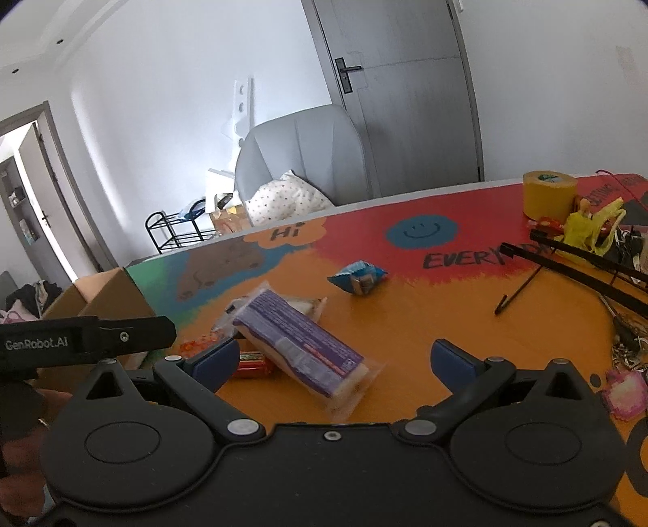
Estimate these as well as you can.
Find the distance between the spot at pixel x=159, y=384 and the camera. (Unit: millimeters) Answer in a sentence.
The spot at pixel x=159, y=384 sits 76 millimeters from the camera.
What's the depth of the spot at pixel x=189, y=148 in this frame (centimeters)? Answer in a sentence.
Along the camera's viewing axis, the spot at pixel x=189, y=148 is 195.0 centimeters out.
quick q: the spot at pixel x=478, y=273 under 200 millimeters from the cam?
no
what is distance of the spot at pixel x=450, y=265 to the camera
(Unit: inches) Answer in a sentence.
The distance from the camera to the spot at pixel x=450, y=265 is 12.3 inches.
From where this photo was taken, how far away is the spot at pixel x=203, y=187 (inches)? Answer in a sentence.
The spot at pixel x=203, y=187 is at a depth of 83.3 inches.
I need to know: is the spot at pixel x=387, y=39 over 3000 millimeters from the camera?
no
